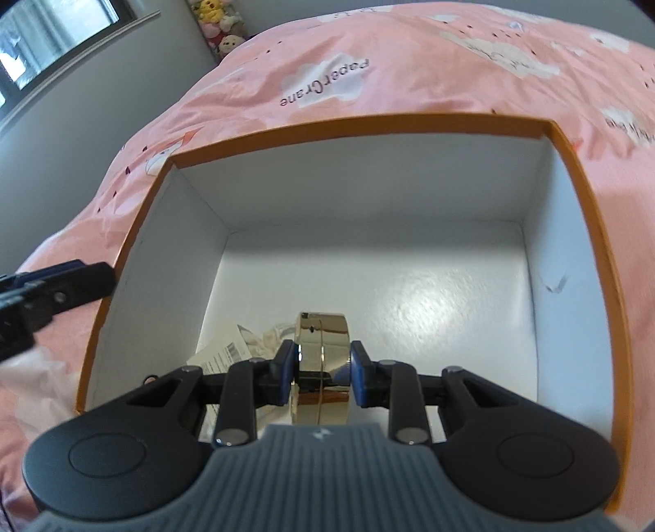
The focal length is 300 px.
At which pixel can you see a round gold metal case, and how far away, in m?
(321, 339), 0.139 m

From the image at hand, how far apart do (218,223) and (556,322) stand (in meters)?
0.31

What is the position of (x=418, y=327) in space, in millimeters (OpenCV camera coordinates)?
(73, 40, 224)

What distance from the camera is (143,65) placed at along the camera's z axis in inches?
45.58

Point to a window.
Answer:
(49, 37)

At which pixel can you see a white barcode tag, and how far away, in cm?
(227, 351), 22.7 cm

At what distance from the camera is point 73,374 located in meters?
0.20

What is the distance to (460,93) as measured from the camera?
324 mm

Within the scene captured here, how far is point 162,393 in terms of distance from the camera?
0.08 m

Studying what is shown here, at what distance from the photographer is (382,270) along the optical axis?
0.25 metres

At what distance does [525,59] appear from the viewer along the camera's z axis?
1.254 ft

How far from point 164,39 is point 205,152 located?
1.82 meters

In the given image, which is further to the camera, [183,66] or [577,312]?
[183,66]

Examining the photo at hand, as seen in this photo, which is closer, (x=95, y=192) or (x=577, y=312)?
(x=577, y=312)

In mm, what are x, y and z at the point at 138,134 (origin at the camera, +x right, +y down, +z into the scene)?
(-425, -324, 561)

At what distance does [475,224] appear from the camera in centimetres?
24.3

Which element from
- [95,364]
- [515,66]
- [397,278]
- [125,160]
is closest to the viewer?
[95,364]

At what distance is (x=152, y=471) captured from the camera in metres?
0.04

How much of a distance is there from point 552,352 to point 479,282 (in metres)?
0.09

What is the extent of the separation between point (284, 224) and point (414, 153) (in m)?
0.15
